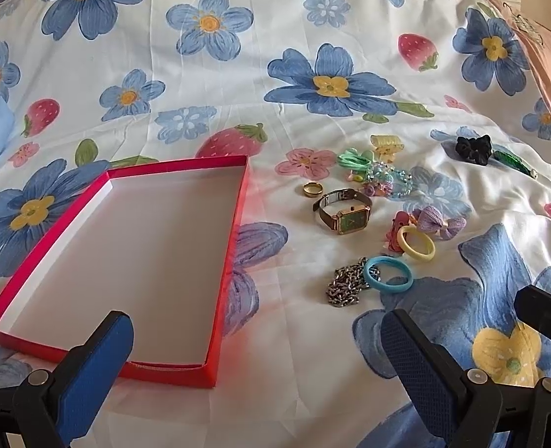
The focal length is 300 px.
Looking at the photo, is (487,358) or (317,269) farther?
(317,269)

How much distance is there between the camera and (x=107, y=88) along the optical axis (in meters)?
0.538

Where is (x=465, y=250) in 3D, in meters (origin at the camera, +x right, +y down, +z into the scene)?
(0.164, 0.022, 0.224)

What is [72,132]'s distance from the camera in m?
0.505

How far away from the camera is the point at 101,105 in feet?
1.760

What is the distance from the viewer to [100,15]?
0.450 meters

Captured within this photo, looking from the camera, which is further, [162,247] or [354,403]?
[162,247]

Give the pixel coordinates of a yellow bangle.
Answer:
[415,243]

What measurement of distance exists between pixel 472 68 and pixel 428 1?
0.705 ft

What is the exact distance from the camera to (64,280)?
9.70 inches

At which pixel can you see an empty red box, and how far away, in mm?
[134,262], 267 mm

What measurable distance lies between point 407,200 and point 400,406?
0.233 meters

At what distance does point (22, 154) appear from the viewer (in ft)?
1.515

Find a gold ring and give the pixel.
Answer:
[311, 189]

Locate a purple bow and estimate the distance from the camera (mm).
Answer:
[439, 224], 239 mm

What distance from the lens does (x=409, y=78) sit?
628 mm

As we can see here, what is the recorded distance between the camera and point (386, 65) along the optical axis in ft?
2.076

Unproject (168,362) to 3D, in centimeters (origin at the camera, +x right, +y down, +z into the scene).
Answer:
(-7.2, 9.4, 18.1)

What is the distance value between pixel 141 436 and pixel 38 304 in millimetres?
183

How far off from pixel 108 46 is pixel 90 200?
394 mm

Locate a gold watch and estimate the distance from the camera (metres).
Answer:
(343, 212), 0.278 metres

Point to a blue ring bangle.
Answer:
(389, 273)

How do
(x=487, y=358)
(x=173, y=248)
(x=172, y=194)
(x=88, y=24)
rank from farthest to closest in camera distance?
(x=88, y=24) > (x=172, y=194) > (x=173, y=248) > (x=487, y=358)
